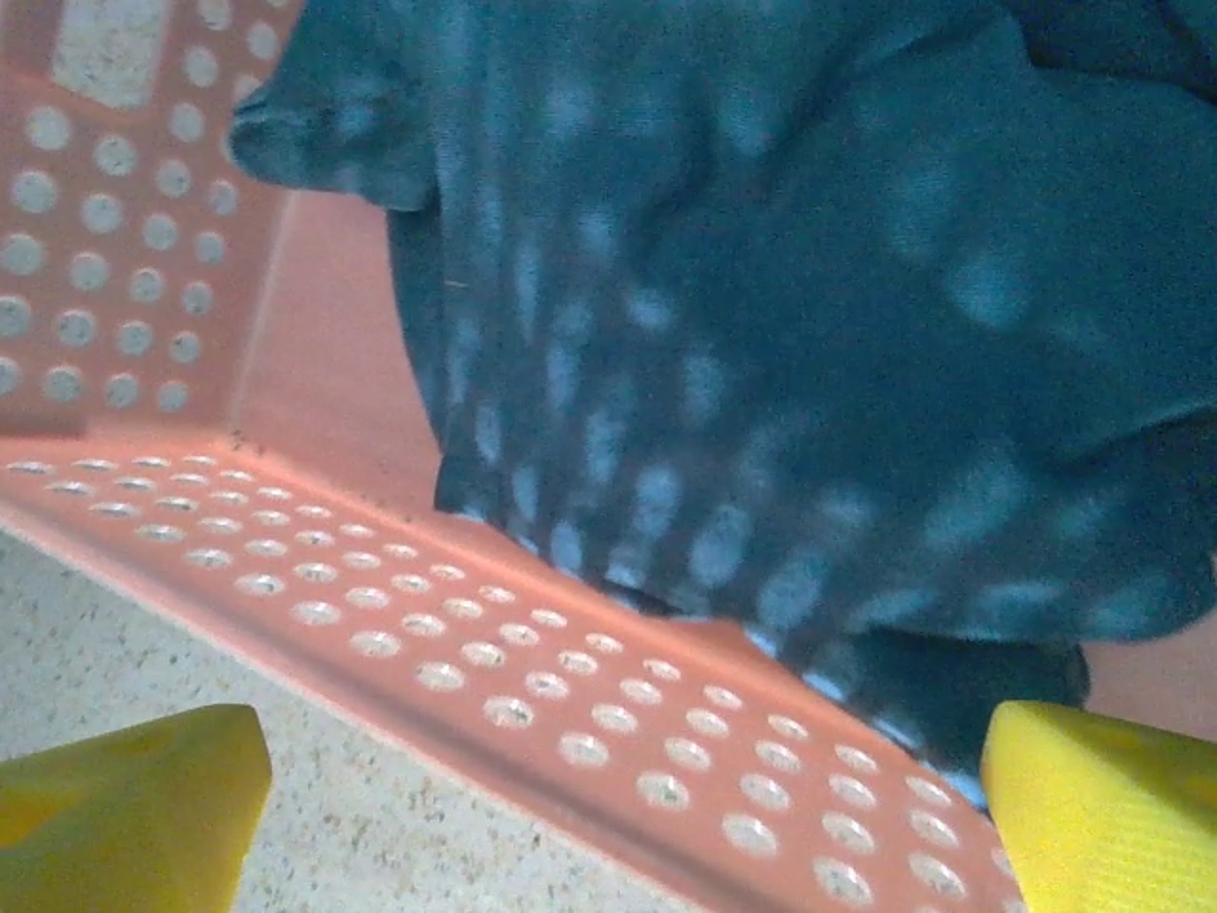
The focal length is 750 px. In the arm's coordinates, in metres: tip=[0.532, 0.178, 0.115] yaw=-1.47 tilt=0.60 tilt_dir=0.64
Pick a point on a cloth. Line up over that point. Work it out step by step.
Cloth: at (809, 309)
Spot straight below the gripper: (748, 622)
Gap right in the picture ~ 0.021 m
Gap up in the picture ~ 0.059 m
Picture right, in the arm's axes = (cos(yaw), sin(yaw)) = (cos(-1.47), sin(-1.47)) = (0.101, -0.995)
Picture up, in the arm's axes = (-sin(yaw), cos(yaw)) = (0.995, 0.101)
Move = gap right * picture right + gap up * picture up = 0.021 * (0.101, -0.995) + 0.059 * (0.995, 0.101) = (0.061, -0.015) m
Goal = tip + move = (0.532, 0.178) + (0.061, -0.015) = (0.593, 0.163) m
Distance to move = sqrt(0.061**2 + (-0.015)**2) = 0.063 m
Already lined up (within 0.02 m)? 0.063 >= 0.02, so no
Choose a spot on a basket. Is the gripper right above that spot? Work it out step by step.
Basket: at (217, 446)
Spot straight below the gripper: (748, 622)
Gap right in the picture ~ -0.164 m
Gap up in the picture ~ 0.048 m
Picture right, in the arm's axes = (cos(yaw), sin(yaw)) = (cos(-1.47), sin(-1.47)) = (0.101, -0.995)
Picture up, in the arm's axes = (-sin(yaw), cos(yaw)) = (0.995, 0.101)
Move = gap right * picture right + gap up * picture up = -0.164 * (0.101, -0.995) + 0.048 * (0.995, 0.101) = (0.031, 0.168) m
Goal = tip + move = (0.532, 0.178) + (0.031, 0.168) = (0.563, 0.346) m
Distance to move = sqrt(0.031**2 + 0.168**2) = 0.171 m
Lined up (within 0.02 m)? 0.171 >= 0.02, so no
